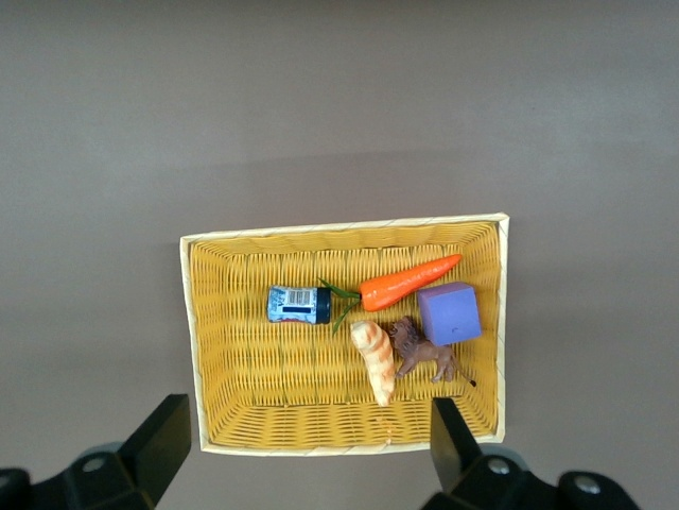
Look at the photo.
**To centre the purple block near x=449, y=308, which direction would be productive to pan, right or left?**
right

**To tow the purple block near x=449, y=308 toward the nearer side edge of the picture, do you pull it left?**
no

